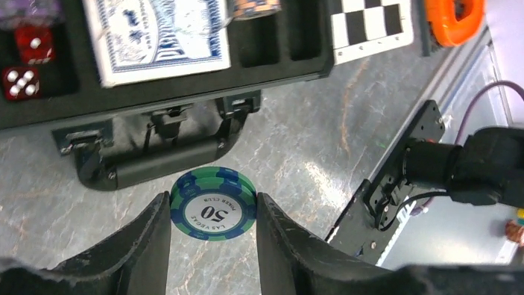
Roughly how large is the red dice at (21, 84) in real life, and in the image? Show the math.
Physical size ≈ 1.8 cm
Opposite edges: (19, 66), (23, 98)
Size in the image = √((23 - 19)² + (98 - 66)²) = 32 px
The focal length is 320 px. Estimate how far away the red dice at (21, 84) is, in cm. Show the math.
Depth = focal length · physical size / size in the image = 320 · 1.8 / 32 = 18.0 cm
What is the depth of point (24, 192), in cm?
22.9
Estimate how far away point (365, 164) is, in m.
0.429
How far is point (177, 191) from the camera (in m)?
0.137
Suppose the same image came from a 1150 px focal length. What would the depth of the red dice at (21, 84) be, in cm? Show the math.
Depth = focal length · physical size / size in the image = 1150 · 1.8 / 32 = 64.7 cm
